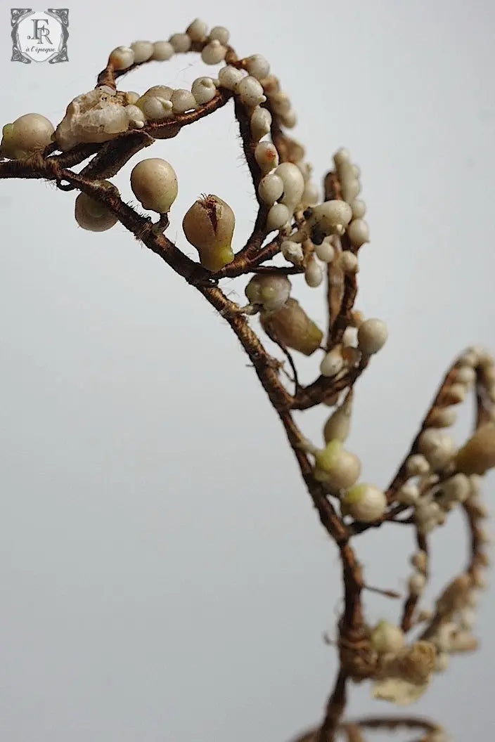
Please report the distance between the lens and the tiny white bead @ (291, 183).
=> 232 millimeters
depth from camera for the cracked wax bud @ (211, 230)
=> 225 millimeters
From where this photo was taken, how far away is the point at (314, 60)?
=> 330 millimeters
How far is the point at (197, 380) from where the picture was taken?
=> 337 millimeters
What is the direct line distance between the cracked wax bud @ (211, 230) and the tiny white bead @ (291, 183)?
=> 17 millimeters
From where this photo was taken, how far away is the point at (10, 554)?
=> 309 millimeters
